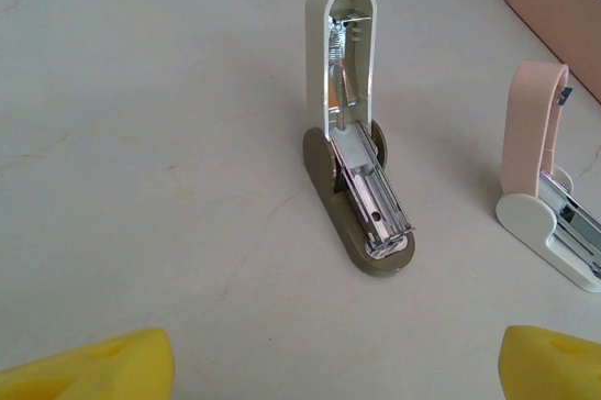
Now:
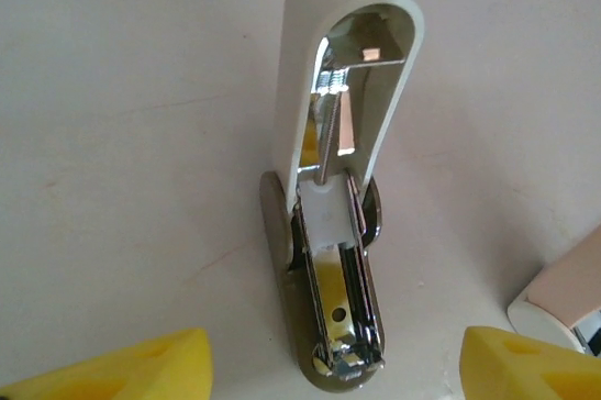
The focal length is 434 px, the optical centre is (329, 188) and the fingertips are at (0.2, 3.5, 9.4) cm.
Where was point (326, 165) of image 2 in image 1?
[343, 113]
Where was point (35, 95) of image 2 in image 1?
[155, 120]
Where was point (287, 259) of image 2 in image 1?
[332, 183]
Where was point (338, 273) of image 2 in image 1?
[368, 190]
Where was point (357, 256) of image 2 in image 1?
[378, 170]
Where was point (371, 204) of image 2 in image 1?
[377, 138]
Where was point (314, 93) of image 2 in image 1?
[329, 57]
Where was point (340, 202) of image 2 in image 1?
[356, 139]
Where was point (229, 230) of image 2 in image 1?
[286, 184]
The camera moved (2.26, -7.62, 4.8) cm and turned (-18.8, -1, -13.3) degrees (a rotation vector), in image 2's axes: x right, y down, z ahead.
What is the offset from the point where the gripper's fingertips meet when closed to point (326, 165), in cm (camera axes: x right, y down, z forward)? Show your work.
Match in image 1: (343, 113)
Lens distortion: small
Corrected for the turn = (343, 113) rotated by (18.8, 1, 13.3) degrees = (390, -40)
Disparity in y = -40 − 165 = -205 px
Pixels from centre = -40 − 188 = -228 px
Depth = (focal length × move down − pixels from centre × move ahead) / disparity = (434 × (-7.62) − (-228) × 4.8) / (-205) = (-3307.08 − (-1094.4)) / (-205) = -2212.68 / (-205) = 10.8 cm
Right of the camera = (x − centre x) × depth / focal length = (326 − 329) × 10.8 / 434 = -0.1 cm
Down from the camera = (y − centre y) × depth / focal length = (165 − 188) × 10.8 / 434 = -0.6 cm
Offset = (right, down, depth) − fingertips = (-0.1, -0.6, 10.8) − (0.2, 3.5, 9.4) = (-0.3, -4.1, 1.4) cm
Between the fingers? no
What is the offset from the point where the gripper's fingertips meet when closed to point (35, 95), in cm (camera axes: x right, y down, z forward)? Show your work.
Match in image 1: (155, 120)
Lens distortion: small
Corrected for the turn = (155, 120) rotated by (18.8, 1, 13.3) degrees = (182, -82)
Disparity in y = -82 − 95 = -177 px
Pixels from centre = -82 − 188 = -270 px
Depth = (focal length × move down − pixels from centre × move ahead) / disparity = (434 × (-7.62) − (-270) × 4.8) / (-177) = (-3307.08 − (-1296)) / (-177) = -2011.08 / (-177) = 11.4 cm
Right of the camera = (x − centre x) × depth / focal length = (35 − 329) × 11.4 / 434 = -7.7 cm
Down from the camera = (y − centre y) × depth / focal length = (95 − 188) × 11.4 / 434 = -2.4 cm
Offset = (right, down, depth) − fingertips = (-7.7, -2.4, 11.4) − (0.2, 3.5, 9.4) = (-7.9, -5.9, 2.0) cm
Between the fingers? no
